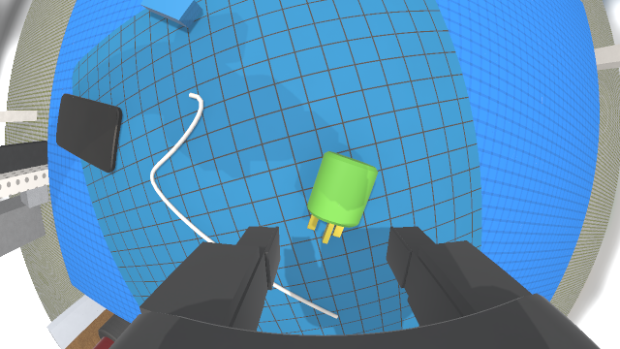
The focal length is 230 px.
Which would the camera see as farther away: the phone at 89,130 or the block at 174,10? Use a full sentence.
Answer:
As for the phone at 89,130 and the block at 174,10, the farther away is the phone.
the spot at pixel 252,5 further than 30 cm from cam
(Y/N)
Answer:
N
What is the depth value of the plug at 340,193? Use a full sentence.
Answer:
The camera is separated from the plug at 340,193 by 15.1 cm.
